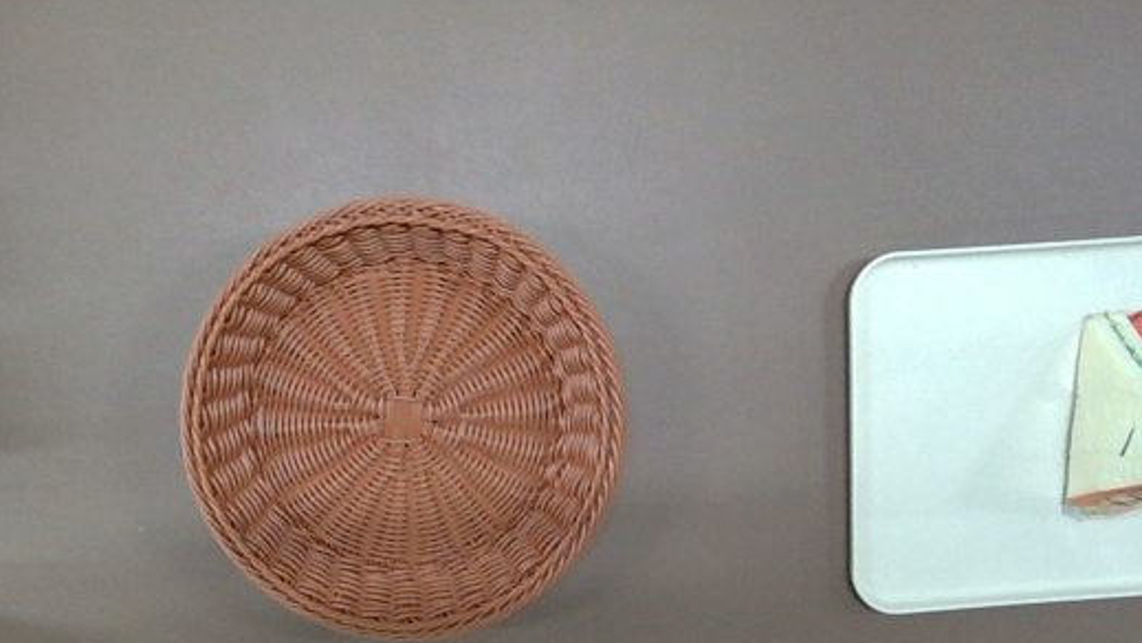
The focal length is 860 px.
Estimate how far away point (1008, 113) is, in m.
0.601
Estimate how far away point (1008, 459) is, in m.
0.628
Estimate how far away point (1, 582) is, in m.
0.628
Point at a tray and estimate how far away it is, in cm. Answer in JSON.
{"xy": [962, 335], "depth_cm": 61.7}
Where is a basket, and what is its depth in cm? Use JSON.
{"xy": [403, 412], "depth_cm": 60.4}
